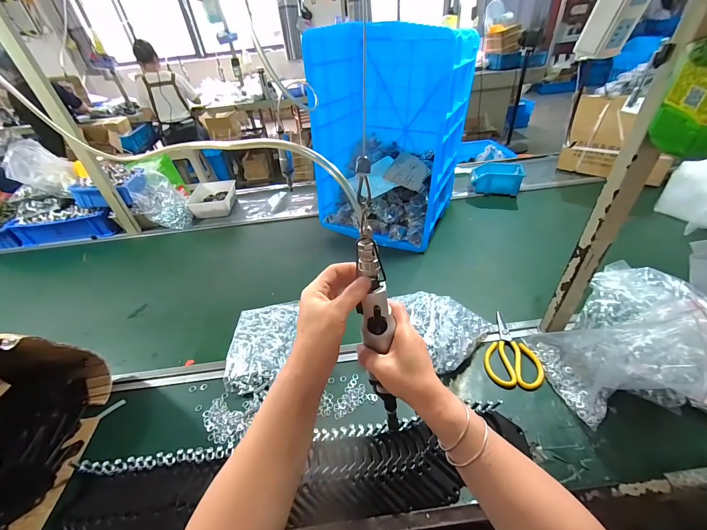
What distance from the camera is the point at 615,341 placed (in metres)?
0.522

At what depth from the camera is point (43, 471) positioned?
0.506 meters

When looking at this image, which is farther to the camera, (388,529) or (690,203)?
(690,203)

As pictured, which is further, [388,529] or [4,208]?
[4,208]

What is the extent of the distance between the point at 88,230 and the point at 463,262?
4.416 feet

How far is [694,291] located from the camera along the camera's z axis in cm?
59.4

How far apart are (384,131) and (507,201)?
0.526 meters

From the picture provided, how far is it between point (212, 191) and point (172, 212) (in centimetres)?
19.6

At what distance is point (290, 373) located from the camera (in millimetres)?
303

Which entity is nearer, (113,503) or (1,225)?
(113,503)

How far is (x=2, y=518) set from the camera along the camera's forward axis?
453 millimetres

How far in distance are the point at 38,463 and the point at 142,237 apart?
810mm

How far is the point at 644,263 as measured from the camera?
96.2cm

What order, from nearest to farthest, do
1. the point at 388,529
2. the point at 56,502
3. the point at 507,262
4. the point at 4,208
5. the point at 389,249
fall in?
the point at 388,529 → the point at 56,502 → the point at 507,262 → the point at 389,249 → the point at 4,208

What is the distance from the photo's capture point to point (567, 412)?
0.533m

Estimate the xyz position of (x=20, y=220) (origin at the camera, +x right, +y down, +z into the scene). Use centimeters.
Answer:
(-121.6, -16.2, 110.4)

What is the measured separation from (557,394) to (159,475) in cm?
70.0

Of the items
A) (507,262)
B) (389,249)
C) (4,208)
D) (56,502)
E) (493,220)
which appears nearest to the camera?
(56,502)

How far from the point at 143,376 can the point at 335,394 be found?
422 millimetres

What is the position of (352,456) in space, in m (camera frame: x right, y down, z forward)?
(-0.002, 0.314, 0.496)

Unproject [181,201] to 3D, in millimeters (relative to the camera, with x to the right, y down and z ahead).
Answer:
(-671, -248, 1176)

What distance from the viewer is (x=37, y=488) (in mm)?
495

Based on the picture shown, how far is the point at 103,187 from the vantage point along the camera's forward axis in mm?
1034
